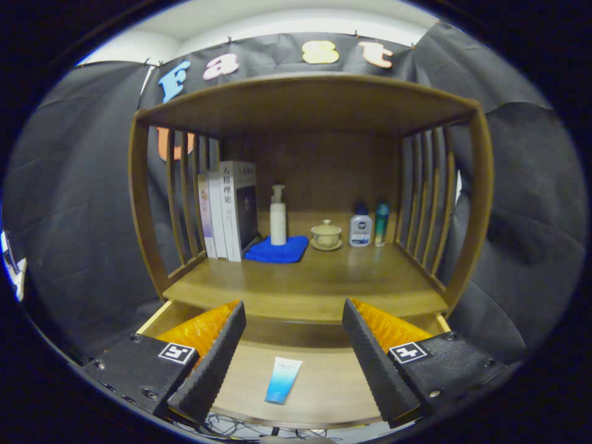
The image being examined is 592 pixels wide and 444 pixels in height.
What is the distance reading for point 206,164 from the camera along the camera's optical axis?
1.501 ft

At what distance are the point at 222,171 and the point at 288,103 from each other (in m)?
0.221

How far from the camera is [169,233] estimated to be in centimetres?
100.4

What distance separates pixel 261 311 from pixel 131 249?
107.6 centimetres

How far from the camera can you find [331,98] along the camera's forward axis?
0.251 m

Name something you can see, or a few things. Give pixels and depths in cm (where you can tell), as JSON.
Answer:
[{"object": "top shelf", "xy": [310, 102], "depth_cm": 27.3}, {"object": "white pump bottle", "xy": [278, 217], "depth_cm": 54.0}, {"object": "blue cloth", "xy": [277, 250], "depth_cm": 49.9}, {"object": "small lidded cup", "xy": [326, 235], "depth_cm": 49.8}, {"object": "wooden drawer", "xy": [322, 394]}]

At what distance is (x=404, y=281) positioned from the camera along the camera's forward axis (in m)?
0.341

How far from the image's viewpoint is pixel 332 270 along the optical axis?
0.417m

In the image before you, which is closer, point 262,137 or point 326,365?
point 326,365

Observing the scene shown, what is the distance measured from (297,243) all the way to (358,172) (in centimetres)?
28.3

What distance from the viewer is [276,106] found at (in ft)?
0.968

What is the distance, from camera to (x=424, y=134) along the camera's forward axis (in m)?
0.327

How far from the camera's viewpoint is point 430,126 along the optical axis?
0.963ft

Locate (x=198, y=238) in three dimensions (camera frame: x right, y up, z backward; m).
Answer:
(-0.251, -0.047, -0.468)

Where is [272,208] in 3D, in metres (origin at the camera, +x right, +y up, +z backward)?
(-0.065, 0.043, -0.539)

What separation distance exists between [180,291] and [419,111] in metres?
0.582

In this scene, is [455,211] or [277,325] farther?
[455,211]

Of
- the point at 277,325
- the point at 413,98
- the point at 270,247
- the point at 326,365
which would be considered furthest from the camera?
the point at 270,247
